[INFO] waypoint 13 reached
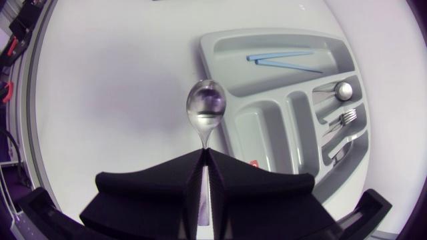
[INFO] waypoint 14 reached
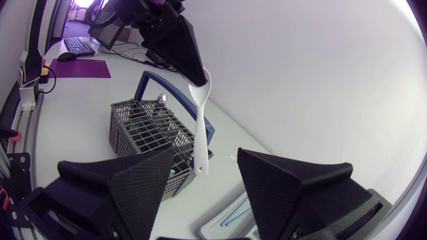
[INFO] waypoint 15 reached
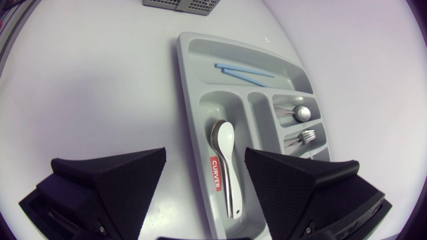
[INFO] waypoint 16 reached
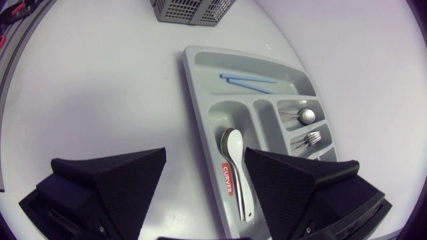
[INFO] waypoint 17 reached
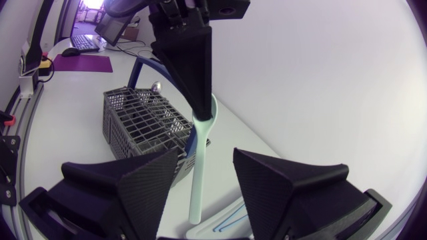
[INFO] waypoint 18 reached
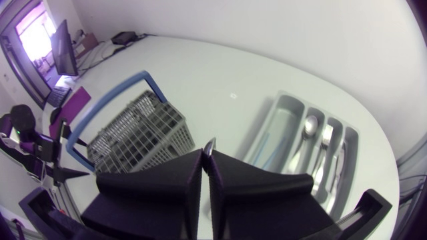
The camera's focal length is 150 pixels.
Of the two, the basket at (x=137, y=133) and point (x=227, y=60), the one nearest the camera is the basket at (x=137, y=133).
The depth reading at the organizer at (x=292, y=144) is 29 cm.
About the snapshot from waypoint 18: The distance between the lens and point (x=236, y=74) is 52 cm.
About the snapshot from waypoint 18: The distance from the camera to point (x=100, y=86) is 62 cm.
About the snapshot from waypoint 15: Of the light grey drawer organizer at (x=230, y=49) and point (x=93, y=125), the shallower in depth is point (x=93, y=125).
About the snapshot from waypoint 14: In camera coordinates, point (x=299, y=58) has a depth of 59 cm.
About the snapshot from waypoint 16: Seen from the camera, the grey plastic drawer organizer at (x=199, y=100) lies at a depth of 17 cm.
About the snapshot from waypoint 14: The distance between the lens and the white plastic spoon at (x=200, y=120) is 17 cm.
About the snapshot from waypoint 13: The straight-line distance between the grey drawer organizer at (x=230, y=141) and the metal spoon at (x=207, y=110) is 7 cm.
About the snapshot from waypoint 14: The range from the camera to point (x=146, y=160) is 7 cm.
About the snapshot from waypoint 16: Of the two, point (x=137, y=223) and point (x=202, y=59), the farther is point (x=202, y=59).
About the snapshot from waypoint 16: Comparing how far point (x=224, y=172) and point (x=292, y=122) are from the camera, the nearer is point (x=224, y=172).
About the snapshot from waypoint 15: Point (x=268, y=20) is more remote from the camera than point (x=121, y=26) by 35 cm.
